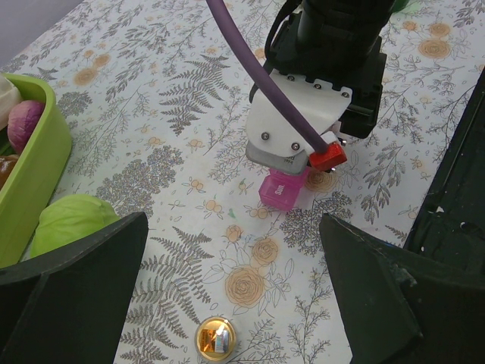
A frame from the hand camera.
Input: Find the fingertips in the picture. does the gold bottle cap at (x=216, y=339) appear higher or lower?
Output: lower
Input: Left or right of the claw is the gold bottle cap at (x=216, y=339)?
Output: left
